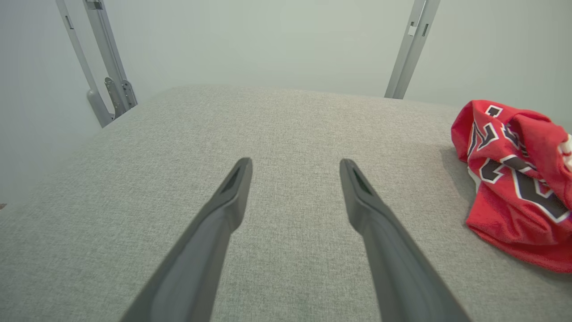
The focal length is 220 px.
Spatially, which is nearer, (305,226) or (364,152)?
(305,226)

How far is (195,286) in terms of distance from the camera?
0.057 metres

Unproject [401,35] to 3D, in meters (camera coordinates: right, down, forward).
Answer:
(0.356, -0.366, 0.665)

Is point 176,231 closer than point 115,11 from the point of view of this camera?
Yes

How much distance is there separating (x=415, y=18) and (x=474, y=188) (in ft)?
2.022

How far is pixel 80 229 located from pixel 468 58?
996 millimetres

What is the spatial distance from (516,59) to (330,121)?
786 mm

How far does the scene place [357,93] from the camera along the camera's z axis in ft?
2.562

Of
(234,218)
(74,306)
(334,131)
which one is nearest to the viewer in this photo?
(234,218)

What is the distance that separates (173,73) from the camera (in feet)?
2.596

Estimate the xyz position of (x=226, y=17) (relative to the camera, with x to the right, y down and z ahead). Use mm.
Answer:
(-187, -426, 671)

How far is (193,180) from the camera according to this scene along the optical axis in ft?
0.778

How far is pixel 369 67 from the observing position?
72.7 cm

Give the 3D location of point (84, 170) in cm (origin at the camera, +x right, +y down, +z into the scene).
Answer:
(-23.9, 2.0, 24.9)

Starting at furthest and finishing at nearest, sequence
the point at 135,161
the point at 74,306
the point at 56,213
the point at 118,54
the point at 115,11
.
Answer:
the point at 118,54, the point at 115,11, the point at 135,161, the point at 56,213, the point at 74,306

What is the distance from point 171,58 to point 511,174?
910 millimetres

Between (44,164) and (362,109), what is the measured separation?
0.848 metres

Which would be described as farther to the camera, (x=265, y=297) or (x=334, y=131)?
(x=334, y=131)

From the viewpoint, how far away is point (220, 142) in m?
0.291

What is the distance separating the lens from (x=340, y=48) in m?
0.699

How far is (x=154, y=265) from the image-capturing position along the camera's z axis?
0.563 feet

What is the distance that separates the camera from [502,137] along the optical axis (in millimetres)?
202

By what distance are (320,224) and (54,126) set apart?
31.96 inches
